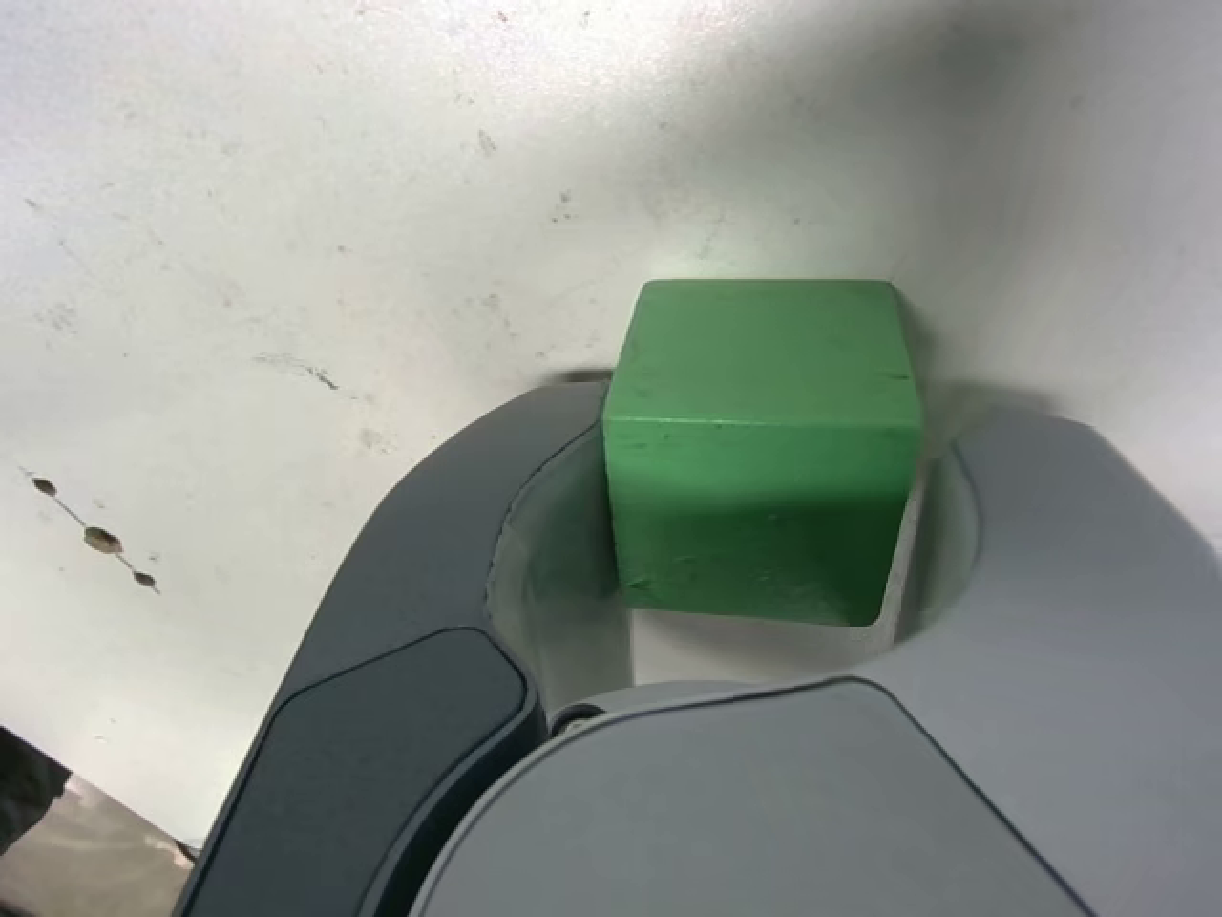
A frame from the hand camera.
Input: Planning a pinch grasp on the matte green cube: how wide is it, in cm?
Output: Around 3.9 centimeters
